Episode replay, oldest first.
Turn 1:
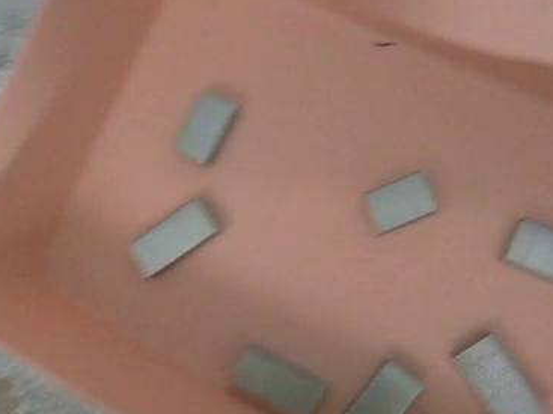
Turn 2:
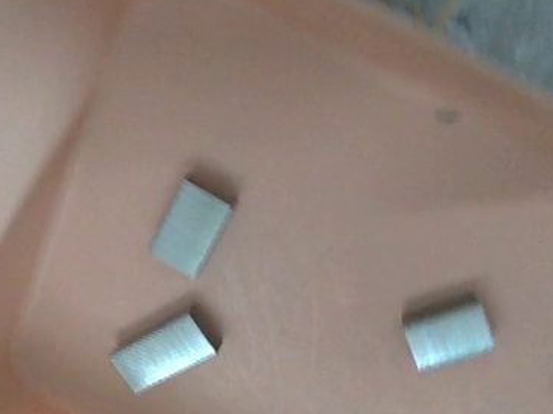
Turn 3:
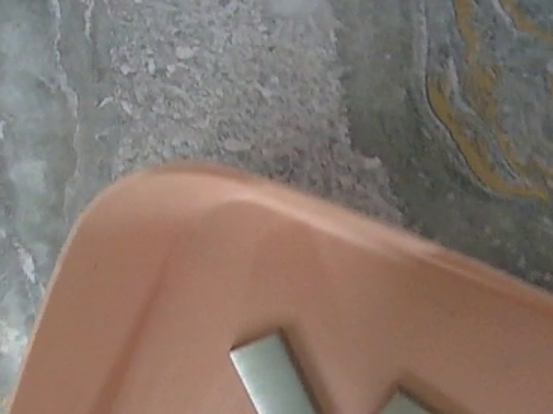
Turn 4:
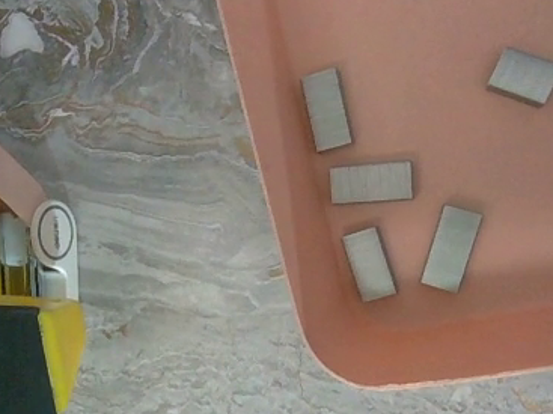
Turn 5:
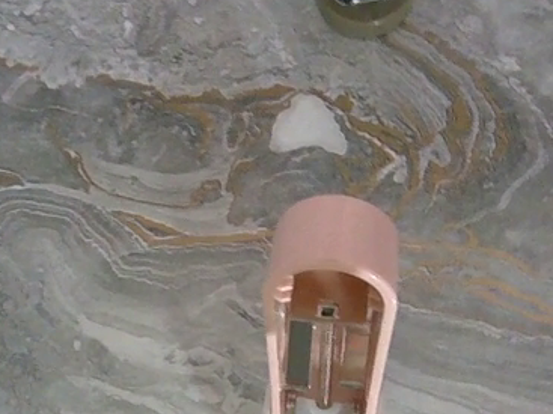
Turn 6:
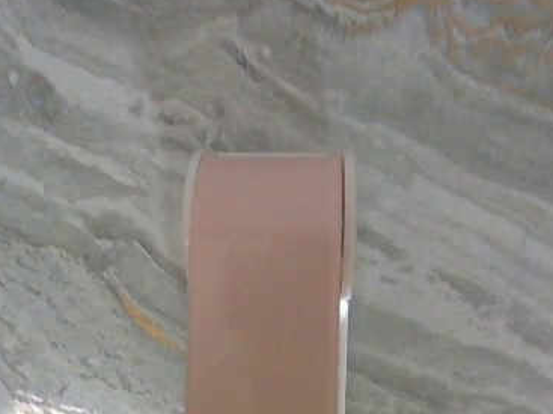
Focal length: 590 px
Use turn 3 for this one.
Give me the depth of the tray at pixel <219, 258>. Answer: 13.2 centimetres
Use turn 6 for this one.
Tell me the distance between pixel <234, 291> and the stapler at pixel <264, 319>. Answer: 0.6 centimetres
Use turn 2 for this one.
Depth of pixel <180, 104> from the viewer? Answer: 12.9 centimetres
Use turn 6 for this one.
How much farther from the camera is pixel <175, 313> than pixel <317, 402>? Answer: 4.1 centimetres
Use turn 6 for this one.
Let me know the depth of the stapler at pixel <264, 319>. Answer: 8.3 centimetres
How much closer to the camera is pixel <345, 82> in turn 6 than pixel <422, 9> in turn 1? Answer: 4.8 centimetres
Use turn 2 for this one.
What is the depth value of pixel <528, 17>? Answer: 11.7 centimetres
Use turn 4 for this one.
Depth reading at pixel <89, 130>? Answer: 23.4 centimetres
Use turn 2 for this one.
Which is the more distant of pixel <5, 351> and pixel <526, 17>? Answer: pixel <5, 351>
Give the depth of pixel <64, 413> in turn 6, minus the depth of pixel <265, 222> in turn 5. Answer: -4.0 centimetres
